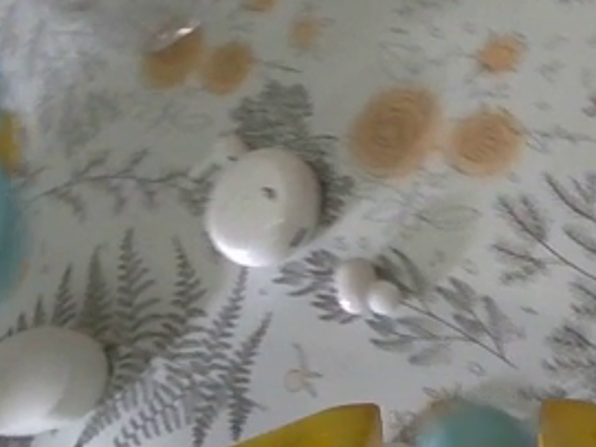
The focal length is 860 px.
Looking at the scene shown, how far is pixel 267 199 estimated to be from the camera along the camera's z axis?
1.153ft

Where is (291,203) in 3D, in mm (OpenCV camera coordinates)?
(-2, -8, 347)

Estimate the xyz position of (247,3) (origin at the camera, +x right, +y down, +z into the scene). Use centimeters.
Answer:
(-2.5, -10.9, 42.7)

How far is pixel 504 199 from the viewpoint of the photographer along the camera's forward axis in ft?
1.029

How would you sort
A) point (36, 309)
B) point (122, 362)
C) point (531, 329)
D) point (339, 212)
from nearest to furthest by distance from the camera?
1. point (531, 329)
2. point (339, 212)
3. point (122, 362)
4. point (36, 309)

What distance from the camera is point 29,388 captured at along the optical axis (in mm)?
384

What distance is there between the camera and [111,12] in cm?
41.5

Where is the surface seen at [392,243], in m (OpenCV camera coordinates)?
(0.037, 0.007, 0.336)

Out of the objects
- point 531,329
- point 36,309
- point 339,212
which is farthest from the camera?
point 36,309

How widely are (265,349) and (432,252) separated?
7.9cm

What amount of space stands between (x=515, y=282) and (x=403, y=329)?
0.046 m

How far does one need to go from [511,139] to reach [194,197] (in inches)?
6.04

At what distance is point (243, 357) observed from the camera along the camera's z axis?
361 mm

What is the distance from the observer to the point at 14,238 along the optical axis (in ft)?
0.543

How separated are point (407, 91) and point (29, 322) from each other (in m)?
0.214

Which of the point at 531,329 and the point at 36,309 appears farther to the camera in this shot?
the point at 36,309

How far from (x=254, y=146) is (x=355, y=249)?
7.9 centimetres

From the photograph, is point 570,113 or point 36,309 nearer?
point 570,113

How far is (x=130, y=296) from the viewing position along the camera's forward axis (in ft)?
1.336

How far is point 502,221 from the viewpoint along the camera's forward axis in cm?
31.2

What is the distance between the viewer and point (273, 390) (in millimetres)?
347

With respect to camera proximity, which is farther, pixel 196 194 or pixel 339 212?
pixel 196 194

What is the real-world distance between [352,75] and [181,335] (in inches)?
5.18
